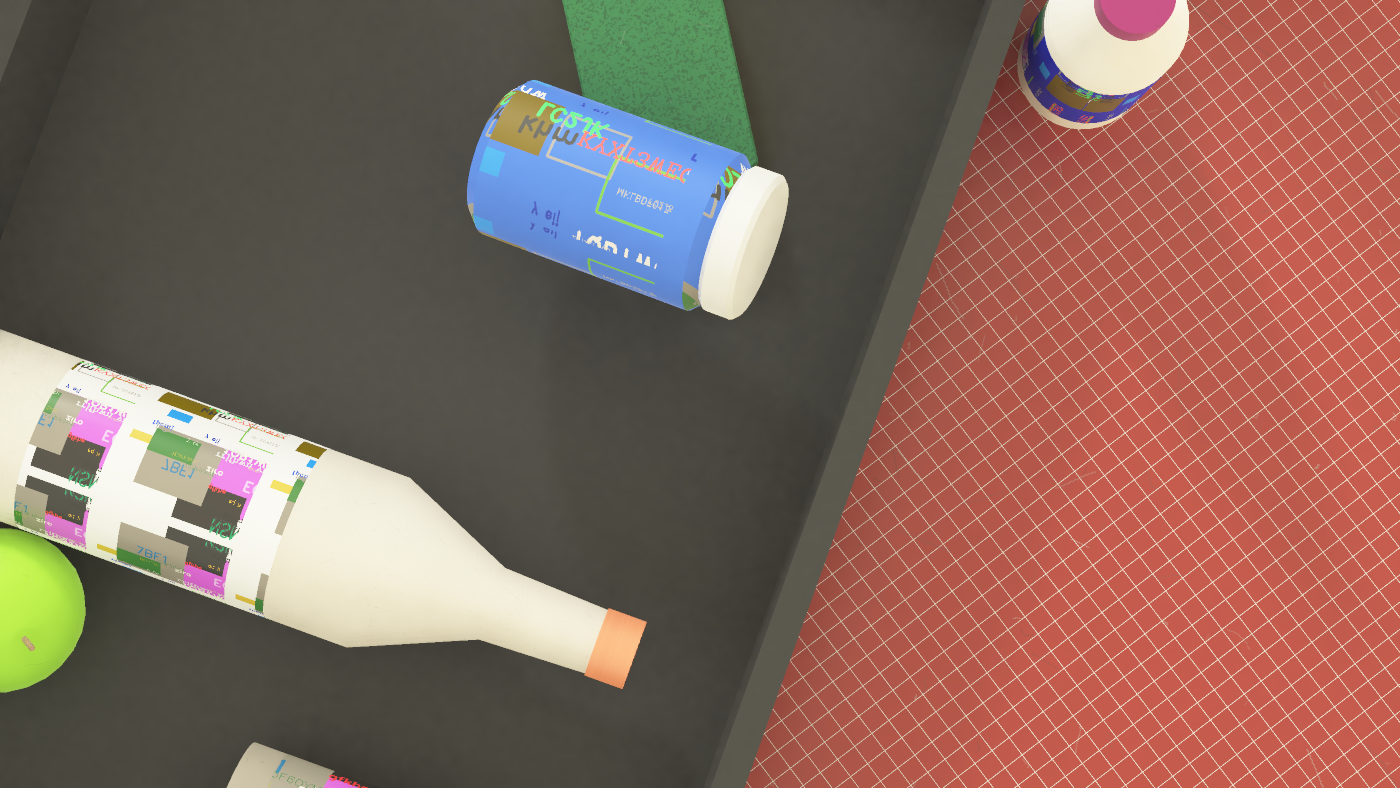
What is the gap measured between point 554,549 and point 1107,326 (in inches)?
10.39

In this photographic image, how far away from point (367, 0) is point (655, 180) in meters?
0.194

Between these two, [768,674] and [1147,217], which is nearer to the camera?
[768,674]

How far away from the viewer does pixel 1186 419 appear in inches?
40.19

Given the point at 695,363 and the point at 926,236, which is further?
the point at 695,363

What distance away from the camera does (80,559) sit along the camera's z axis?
1.012 meters

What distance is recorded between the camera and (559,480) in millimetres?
1015

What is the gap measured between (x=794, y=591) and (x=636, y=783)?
129 millimetres

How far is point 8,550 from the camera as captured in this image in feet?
3.137

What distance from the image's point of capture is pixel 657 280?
92.7 centimetres

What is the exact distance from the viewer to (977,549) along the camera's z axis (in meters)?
1.017

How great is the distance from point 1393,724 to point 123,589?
0.560 metres

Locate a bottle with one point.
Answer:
(267,520)

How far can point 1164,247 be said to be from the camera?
102.6 cm

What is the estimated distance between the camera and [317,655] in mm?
1009

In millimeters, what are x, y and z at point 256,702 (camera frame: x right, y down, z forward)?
(-194, 135, 1008)

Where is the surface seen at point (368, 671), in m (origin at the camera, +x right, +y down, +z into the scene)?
(-0.145, 0.121, 1.009)
